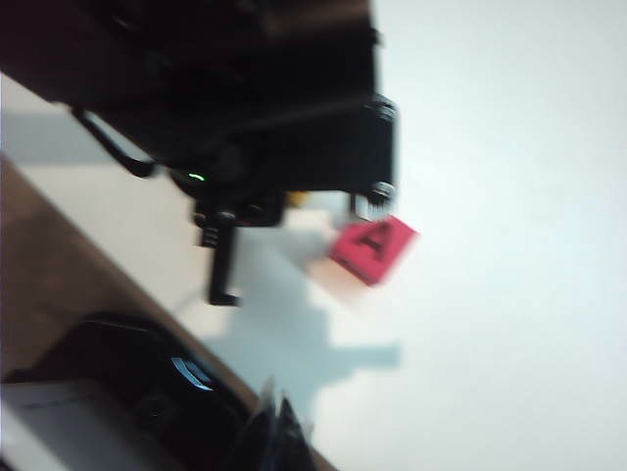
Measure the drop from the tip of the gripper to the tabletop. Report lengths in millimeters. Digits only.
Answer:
292
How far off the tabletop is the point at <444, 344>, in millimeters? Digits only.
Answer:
0
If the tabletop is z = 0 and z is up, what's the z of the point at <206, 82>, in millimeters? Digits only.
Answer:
257
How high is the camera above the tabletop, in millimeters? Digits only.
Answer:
394
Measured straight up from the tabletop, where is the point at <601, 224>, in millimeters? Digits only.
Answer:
0
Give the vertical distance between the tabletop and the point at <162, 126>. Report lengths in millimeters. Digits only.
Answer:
238
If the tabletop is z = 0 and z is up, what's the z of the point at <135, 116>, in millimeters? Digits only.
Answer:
245
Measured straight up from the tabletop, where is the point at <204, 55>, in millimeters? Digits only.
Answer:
267
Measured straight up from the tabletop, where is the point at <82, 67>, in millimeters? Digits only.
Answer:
280
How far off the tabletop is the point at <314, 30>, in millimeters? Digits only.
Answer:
272
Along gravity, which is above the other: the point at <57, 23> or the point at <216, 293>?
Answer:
point at <57, 23>
